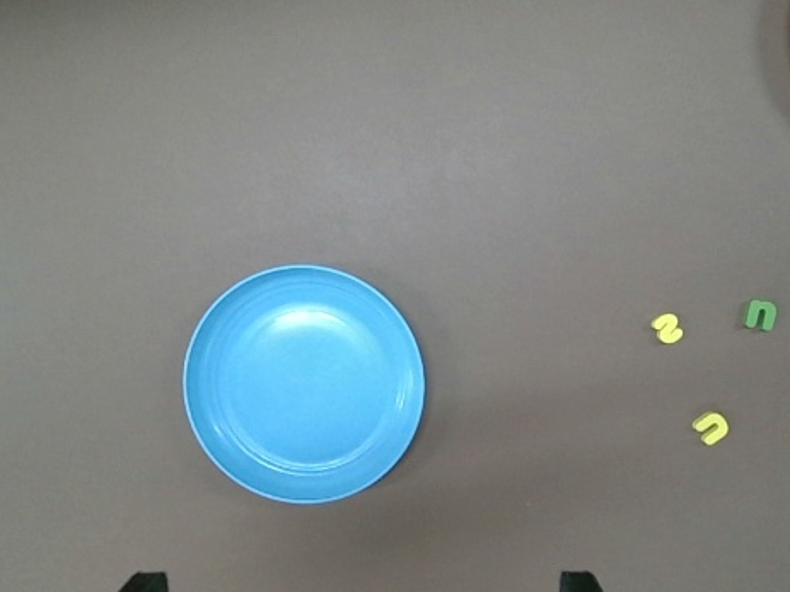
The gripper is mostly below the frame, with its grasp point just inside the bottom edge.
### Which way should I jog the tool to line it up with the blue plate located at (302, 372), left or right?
Left.

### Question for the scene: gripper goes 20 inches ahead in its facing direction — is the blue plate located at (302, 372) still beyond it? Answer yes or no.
No.

